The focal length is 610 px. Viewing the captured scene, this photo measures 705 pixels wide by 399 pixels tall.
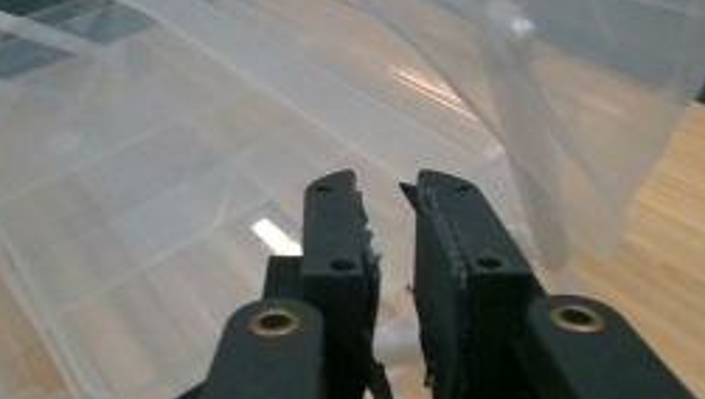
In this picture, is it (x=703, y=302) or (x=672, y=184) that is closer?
(x=703, y=302)

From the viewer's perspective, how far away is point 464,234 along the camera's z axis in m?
0.086

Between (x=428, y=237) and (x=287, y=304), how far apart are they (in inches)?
1.18

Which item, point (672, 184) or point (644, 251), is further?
point (672, 184)

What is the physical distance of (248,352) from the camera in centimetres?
6.4

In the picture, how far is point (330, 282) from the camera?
0.076 m

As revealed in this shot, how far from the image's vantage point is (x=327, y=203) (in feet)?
0.321

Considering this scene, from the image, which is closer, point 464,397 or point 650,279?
point 464,397

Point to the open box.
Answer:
[164, 189]

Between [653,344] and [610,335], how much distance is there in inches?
11.35

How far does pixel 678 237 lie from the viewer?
37.8cm

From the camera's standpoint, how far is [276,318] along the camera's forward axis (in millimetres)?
71

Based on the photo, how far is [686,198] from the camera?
405 mm

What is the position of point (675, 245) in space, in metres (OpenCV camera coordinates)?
(0.194, 0.028, 0.372)

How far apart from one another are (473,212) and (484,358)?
0.078 ft

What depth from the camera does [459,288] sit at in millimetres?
78

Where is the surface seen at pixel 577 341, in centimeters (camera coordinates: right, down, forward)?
(2.4, 1.5, 6.7)
